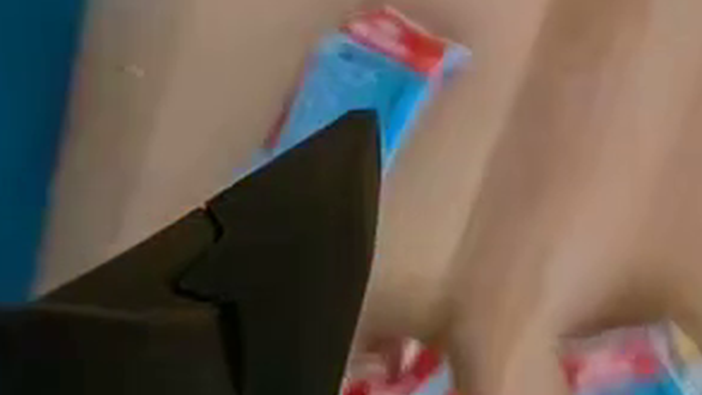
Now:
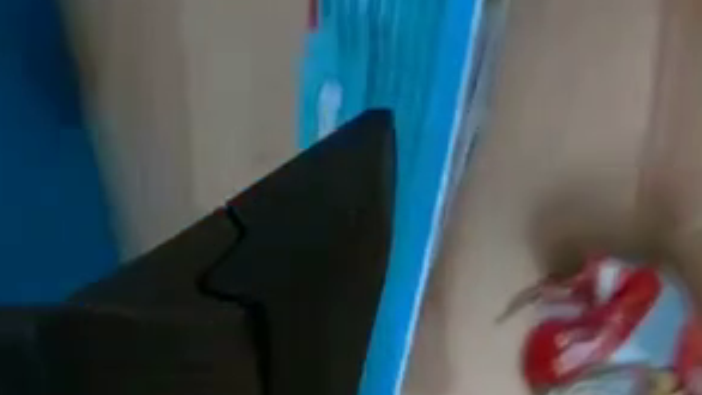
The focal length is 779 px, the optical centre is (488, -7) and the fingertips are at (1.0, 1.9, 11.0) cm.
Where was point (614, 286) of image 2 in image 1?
[412, 356]
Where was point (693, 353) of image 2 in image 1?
out of view
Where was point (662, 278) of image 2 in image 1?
[441, 357]
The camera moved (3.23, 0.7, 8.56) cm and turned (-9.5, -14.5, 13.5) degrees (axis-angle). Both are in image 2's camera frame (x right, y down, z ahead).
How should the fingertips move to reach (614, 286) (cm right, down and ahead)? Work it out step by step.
Same point in image 1: (412, 356)
Lens distortion: small
Corrected for the turn = (412, 356) rotated by (9.5, 14.5, -13.5) degrees = (677, 199)
Shift in y = 199 - 286 = -87 px
Pixels from centre = 199 - (-7) = 206 px
Depth = (focal length × move down - pixels from centre × move ahead) / shift = (779 × 0.7 - 206 × 8.56) / (-87) = (545.3 - 1763.36) / (-87) = -1218.06 / (-87) = 14.0 cm
Right of the camera = (x - centre x) × depth / focal length = (614 - 488) × 14.0 / 779 = 2.3 cm
Down from the camera = (y - centre y) × depth / focal length = (286 - (-7)) × 14.0 / 779 = 5.3 cm
Offset = (right, down, depth) - fingertips = (2.3, 5.3, 14.0) - (1.0, 1.9, 11.0) = (1.3, 3.4, 3.0) cm
Would closing now pinch that exact spot? no
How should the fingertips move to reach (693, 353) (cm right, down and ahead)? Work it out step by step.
Same point in image 1: out of view, so can't triangulate
Depth ≈ 14.8 cm
Right of the camera = (x - centre x) × depth / focal length = (693 - 488) × 14.8 / 779 = 3.9 cm
Down from the camera = (y - centre y) × depth / focal length = (353 - (-7)) × 14.8 / 779 = 6.8 cm
Offset = (right, down, depth) - fingertips = (3.9, 6.8, 14.8) - (1.0, 1.9, 11.0) = (2.9, 4.9, 3.8) cm
Would closing now pinch that exact spot? no
